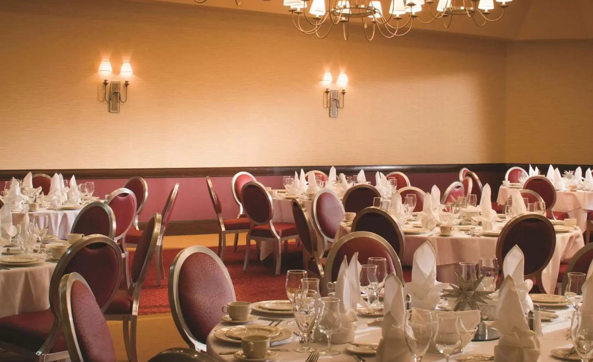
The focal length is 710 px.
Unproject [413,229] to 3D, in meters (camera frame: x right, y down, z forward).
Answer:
(0.90, 0.37, 5.42)

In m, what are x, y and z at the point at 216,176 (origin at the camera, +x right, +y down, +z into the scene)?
(-1.20, -0.07, 10.66)

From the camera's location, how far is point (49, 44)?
9524 millimetres

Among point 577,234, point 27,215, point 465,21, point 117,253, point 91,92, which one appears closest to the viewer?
point 117,253

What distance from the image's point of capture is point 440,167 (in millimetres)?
12625

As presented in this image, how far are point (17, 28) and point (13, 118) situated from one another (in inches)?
46.6

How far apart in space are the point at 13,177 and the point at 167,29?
377 centimetres

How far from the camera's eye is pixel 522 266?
2713 millimetres

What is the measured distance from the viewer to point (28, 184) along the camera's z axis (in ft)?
24.3

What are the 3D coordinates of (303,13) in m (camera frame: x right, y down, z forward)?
(0.10, -2.34, 9.90)

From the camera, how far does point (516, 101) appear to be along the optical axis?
524 inches

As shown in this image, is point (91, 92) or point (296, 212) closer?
point (296, 212)

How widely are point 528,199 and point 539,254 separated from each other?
119 inches

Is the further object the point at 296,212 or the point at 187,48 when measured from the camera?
the point at 187,48

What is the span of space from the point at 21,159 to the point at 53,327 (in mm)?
6480

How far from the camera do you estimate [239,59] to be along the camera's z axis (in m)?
10.8

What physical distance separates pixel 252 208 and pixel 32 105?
378cm

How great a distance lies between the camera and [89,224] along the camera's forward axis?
5246 millimetres

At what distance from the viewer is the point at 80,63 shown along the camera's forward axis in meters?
9.72

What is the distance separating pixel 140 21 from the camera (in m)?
10.0

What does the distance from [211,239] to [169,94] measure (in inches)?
86.0

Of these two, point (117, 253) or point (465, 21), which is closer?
point (117, 253)

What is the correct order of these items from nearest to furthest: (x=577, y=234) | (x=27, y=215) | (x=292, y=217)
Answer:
(x=27, y=215) < (x=577, y=234) < (x=292, y=217)
